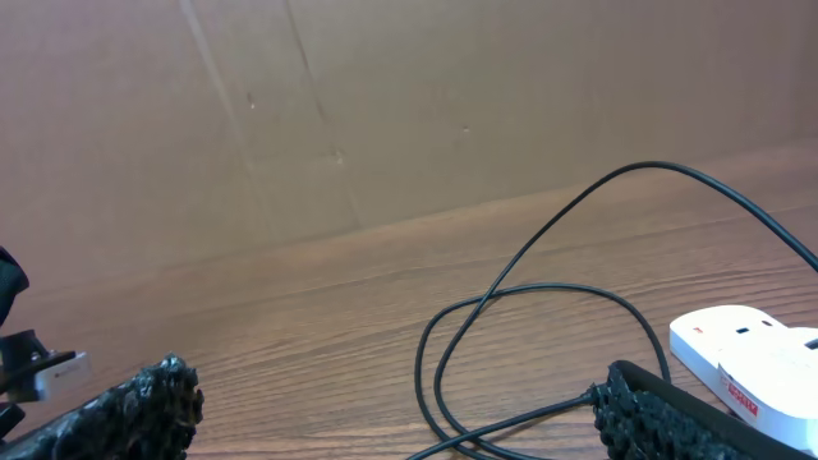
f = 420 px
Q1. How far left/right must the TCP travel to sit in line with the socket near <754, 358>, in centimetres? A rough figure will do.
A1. right: 19

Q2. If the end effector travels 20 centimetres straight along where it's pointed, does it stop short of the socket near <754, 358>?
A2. no

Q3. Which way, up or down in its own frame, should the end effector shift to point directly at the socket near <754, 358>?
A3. down

